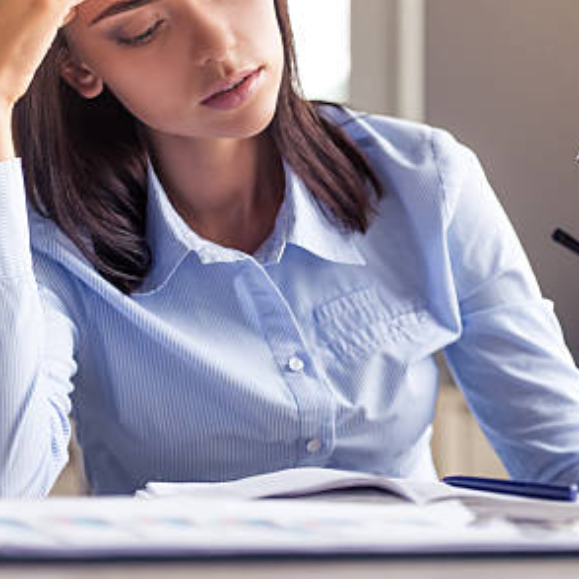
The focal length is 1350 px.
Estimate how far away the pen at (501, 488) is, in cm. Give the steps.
Edges: (441, 481), (578, 495)
Physical span across the view ≈ 9.0 cm
Span in pixels = √((578 − 441)² + (495 − 481)²) = 138 px
Depth = focal length × physical span ÷ span in pixels = 1350 × 9.0 ÷ 138 = 88.0 cm
